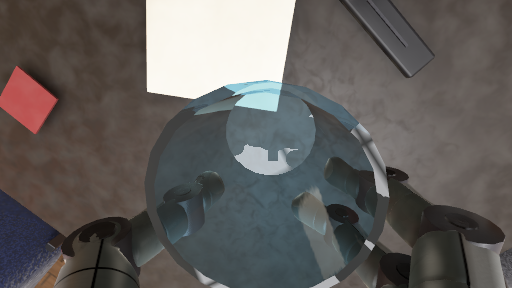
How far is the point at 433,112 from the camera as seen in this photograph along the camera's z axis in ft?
1.359

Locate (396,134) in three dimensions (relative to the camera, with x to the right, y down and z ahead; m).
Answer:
(0.270, -0.018, 0.432)

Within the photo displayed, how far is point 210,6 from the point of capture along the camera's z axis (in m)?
0.374

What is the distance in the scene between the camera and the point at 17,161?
20.48 inches

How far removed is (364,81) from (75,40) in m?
0.548

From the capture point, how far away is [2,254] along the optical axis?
0.856 m

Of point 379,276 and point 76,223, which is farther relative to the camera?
point 76,223

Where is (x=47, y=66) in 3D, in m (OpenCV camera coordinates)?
(-0.415, -0.154, 0.448)

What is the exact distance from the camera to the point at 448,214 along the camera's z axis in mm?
66

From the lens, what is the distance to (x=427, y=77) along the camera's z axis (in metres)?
0.398

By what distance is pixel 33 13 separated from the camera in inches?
16.53

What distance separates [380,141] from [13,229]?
1.385 metres

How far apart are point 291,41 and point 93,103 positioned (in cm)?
41.5

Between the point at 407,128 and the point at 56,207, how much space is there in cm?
80.8

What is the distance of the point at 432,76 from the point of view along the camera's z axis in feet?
1.301

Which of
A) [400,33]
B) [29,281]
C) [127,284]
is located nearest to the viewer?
[127,284]

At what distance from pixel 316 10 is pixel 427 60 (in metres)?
0.205

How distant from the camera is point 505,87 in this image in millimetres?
392

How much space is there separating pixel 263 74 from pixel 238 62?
4.9 centimetres

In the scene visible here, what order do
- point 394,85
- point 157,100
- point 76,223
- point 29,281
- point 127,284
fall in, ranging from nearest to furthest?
point 127,284, point 394,85, point 157,100, point 76,223, point 29,281

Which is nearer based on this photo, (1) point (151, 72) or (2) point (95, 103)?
(1) point (151, 72)

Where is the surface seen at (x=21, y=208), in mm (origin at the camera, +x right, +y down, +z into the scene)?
(-1043, 287, 999)

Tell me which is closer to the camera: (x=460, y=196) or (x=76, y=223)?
(x=460, y=196)
